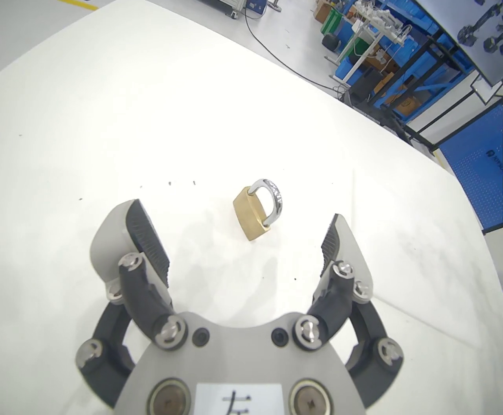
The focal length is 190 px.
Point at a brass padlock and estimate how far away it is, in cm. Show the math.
Position in the image: (248, 218)
Edges: (248, 186), (269, 227)
Apparent span = sqrt((269 - 248)**2 + (227 - 186)**2) = 46 px
True span ~ 4.0 cm
Depth = focal length * true span / apparent span = 190 * 4.0 / 46 = 16.5 cm
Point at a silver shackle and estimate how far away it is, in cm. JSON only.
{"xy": [274, 196], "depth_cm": 14.4}
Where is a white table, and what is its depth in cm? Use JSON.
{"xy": [118, 98], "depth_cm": 19.9}
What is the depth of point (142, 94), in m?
0.214
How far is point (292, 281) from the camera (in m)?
0.190
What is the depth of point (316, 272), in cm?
20.5
